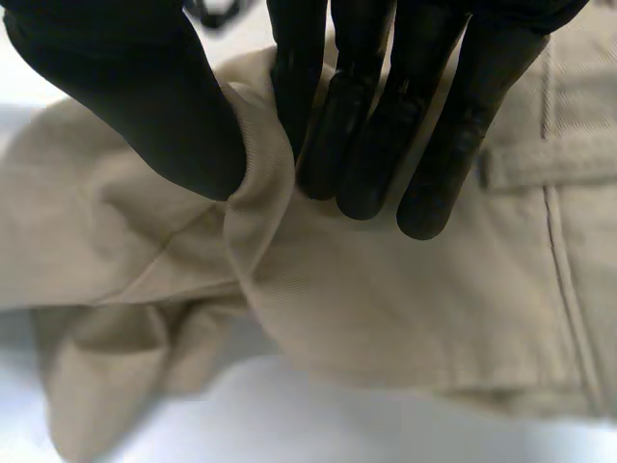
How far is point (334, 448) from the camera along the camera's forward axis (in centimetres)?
24.8

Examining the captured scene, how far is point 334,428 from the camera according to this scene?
252 mm

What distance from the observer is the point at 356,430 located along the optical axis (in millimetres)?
251
